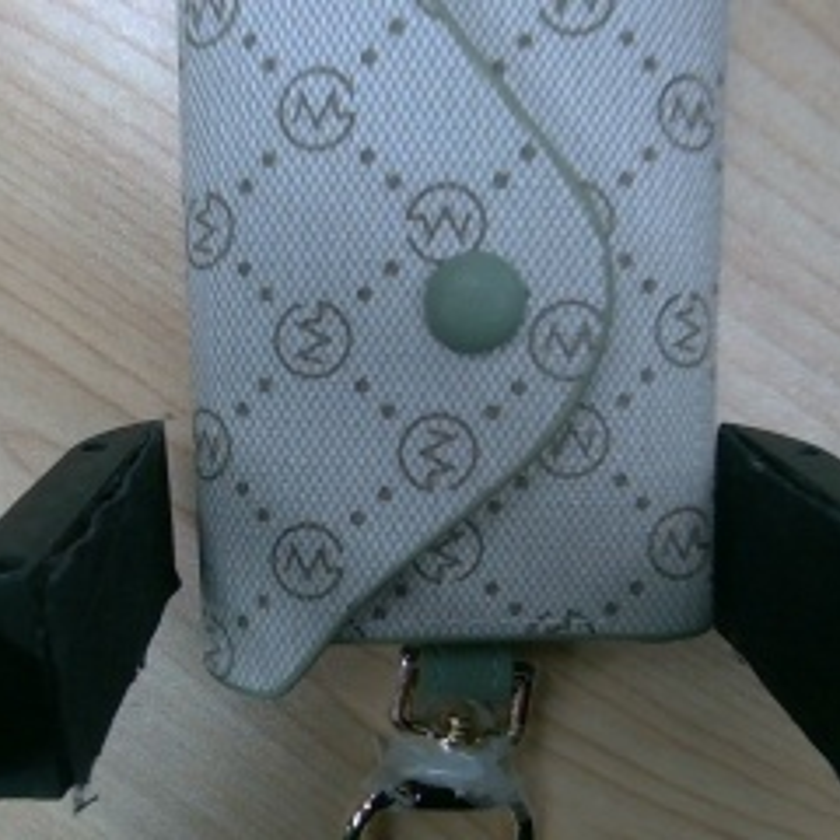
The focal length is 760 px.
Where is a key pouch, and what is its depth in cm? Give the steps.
Pixel: (456, 152)
Opposite edges: (194, 346), (712, 346)
Apparent size = 712 − 194 = 518 px
True size ≈ 5.3 cm
Depth = focal length × true size ÷ apparent size = 760 × 5.3 ÷ 518 = 7.8 cm
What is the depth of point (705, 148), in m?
0.081
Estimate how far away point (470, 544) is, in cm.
8.7
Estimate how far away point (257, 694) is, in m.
0.088
